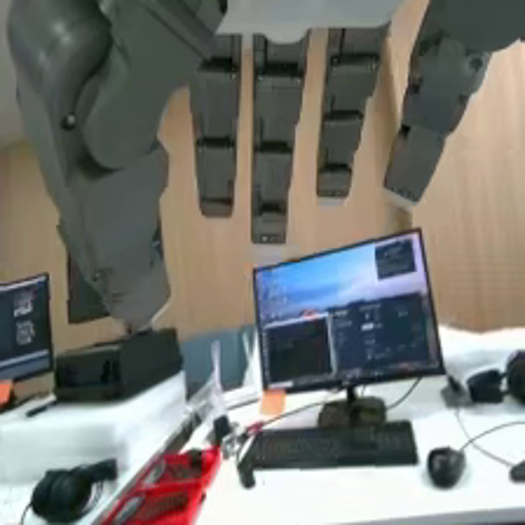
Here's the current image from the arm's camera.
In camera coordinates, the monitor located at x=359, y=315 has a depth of 97.2 centimeters.
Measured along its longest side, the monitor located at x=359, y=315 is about 52.8 centimeters.
